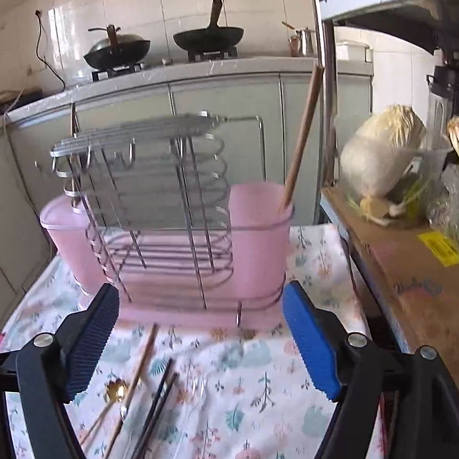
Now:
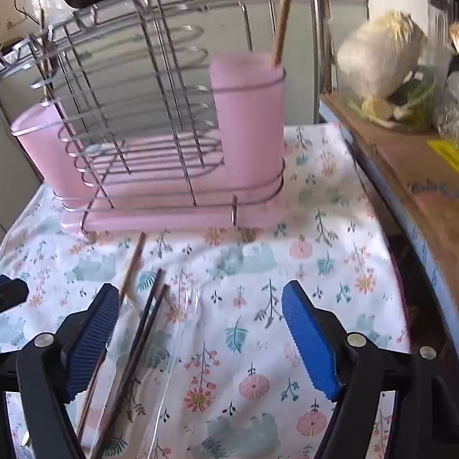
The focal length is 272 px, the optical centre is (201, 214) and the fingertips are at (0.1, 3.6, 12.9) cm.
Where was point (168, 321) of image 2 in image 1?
[177, 402]
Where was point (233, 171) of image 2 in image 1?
[240, 285]
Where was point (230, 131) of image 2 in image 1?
[241, 256]
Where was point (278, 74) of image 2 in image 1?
[287, 214]
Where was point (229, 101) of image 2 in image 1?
[243, 236]
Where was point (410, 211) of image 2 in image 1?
[394, 310]
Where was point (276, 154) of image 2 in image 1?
[279, 274]
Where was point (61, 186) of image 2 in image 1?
[80, 271]
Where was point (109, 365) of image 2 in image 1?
[125, 435]
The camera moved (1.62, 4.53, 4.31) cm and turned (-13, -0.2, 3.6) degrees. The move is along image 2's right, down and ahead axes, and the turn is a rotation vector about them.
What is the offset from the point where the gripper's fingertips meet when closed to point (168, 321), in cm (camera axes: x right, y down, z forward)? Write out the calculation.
Match in image 1: (177, 402)
Lens distortion: large, but it has little effect on this depth
With the camera's turn undone = (177, 402) rotated by (13, 0.2, -3.6) degrees = (189, 323)
Parallax in x = 189 - 168 = 21 px
Pixels from centre = 189 - 201 = -12 px
Depth = (focal length · move right - pixels from centre · move ahead) / parallax = (272 · 1.62 - (-12) · 4.31) / 21 = (440.64 - (-51.72)) / 21 = 492.36 / 21 = 23.4 cm
Right of the camera ≈ -3.0 cm
Down from the camera ≈ 9.9 cm
Offset = (right, down, depth) - fingertips = (-3.0, 9.9, 23.4) - (0.1, 3.6, 12.9) = (-3.1, 6.3, 10.5) cm
Is that point where the fingertips would close? no
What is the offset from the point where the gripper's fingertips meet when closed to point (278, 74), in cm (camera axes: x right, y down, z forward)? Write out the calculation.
Match in image 1: (287, 214)
Lens distortion: too large to triangulate
Estimated depth ≈ 16.8 cm
Right of the camera ≈ 5.4 cm
Down from the camera ≈ -9.8 cm
Offset = (right, down, depth) - fingertips = (5.4, -9.8, 16.8) - (0.1, 3.6, 12.9) = (5.3, -13.4, 3.9) cm
Is that point where the fingertips would close? no
